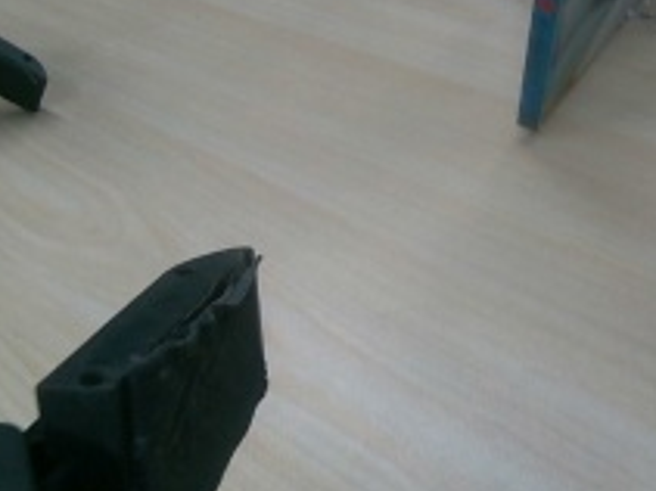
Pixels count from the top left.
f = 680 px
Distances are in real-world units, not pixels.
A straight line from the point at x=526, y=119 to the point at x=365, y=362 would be 10 centimetres long.
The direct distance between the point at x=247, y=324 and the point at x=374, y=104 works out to 19 centimetres.
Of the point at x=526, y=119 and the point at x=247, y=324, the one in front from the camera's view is the point at x=247, y=324.
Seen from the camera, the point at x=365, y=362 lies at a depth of 19 centimetres.
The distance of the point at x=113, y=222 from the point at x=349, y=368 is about 11 centimetres.
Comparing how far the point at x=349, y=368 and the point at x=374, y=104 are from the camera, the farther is the point at x=374, y=104.
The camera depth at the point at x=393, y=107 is 26 centimetres.
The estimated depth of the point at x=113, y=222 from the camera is 26 centimetres.
